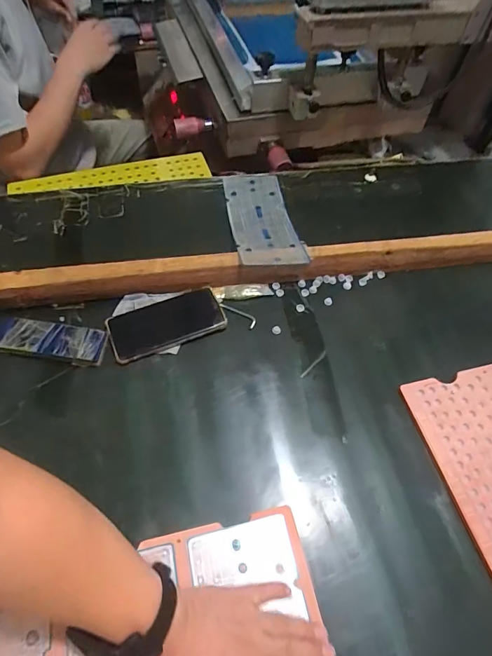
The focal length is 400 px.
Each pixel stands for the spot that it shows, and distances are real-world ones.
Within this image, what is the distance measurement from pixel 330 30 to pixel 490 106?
0.54 meters

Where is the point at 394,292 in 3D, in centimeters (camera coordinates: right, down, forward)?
(23.3, -5.6, 62.2)

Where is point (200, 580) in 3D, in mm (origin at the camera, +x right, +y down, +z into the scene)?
(-46, 259, 406)

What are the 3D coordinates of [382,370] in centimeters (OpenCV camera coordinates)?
(18.7, 5.8, 54.3)

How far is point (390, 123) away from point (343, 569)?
833 mm

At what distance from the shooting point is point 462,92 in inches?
34.98

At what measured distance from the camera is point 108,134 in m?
1.26

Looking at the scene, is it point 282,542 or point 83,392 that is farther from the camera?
point 83,392

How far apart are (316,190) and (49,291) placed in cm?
50.5

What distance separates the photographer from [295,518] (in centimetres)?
44.8

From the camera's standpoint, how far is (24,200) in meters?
0.69

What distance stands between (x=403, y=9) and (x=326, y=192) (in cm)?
28.9

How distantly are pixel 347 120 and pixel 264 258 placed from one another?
42.1 centimetres

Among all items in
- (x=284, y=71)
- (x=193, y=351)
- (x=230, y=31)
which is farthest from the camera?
(x=230, y=31)

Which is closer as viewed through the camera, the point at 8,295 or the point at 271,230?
the point at 8,295

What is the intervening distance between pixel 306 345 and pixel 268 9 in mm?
870

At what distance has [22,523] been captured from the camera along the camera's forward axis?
246mm

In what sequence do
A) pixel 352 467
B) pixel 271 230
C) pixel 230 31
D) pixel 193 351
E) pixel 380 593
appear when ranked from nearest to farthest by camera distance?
1. pixel 380 593
2. pixel 352 467
3. pixel 193 351
4. pixel 271 230
5. pixel 230 31

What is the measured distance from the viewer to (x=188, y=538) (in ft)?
1.40

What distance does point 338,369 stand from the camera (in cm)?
54.1

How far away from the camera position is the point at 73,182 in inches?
30.55

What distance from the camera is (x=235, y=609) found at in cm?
37.8

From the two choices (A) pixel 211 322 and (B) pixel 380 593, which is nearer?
(B) pixel 380 593
